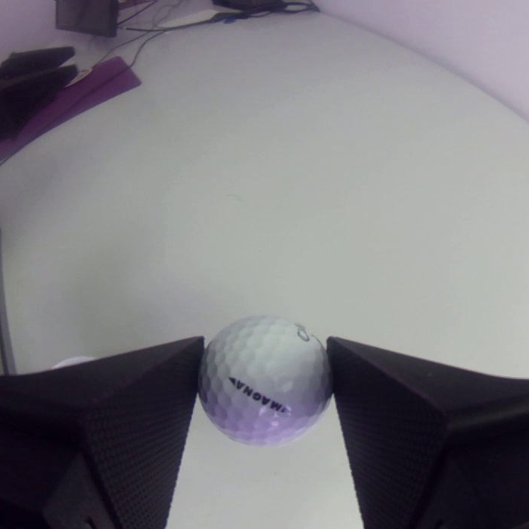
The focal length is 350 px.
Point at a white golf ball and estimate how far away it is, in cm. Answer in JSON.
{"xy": [264, 378], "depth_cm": 11.4}
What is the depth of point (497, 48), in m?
0.454
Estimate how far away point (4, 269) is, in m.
0.360
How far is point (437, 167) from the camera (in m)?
0.408
